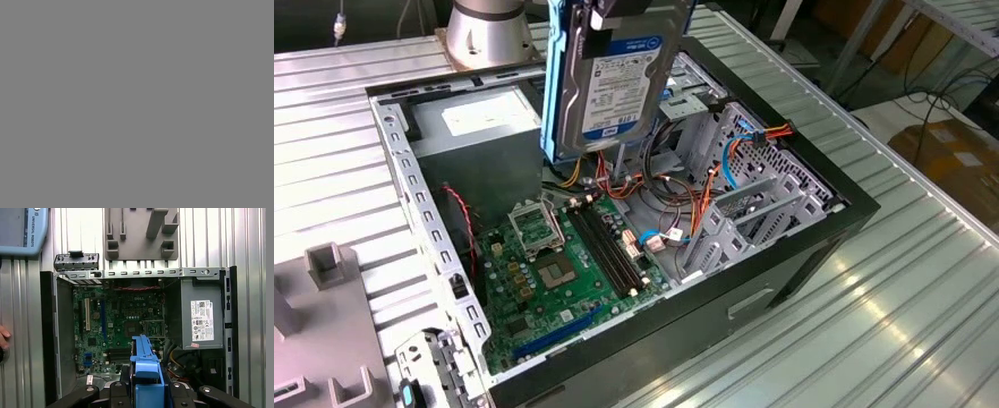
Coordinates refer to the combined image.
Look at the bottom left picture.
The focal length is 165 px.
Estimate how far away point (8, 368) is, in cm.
46.2
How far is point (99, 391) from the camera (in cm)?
10.6
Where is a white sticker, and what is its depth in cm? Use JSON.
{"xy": [202, 320], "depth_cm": 31.4}
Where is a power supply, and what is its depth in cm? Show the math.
Pixel: (187, 312)
Edges: (201, 285), (203, 349)
Size in the image = √((203 − 201)² + (349 − 285)²) = 64 px
Real size ≈ 12.2 cm
Depth = focal length × real size / size in the image = 165 × 12.2 / 64 = 31.5 cm
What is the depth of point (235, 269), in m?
0.300
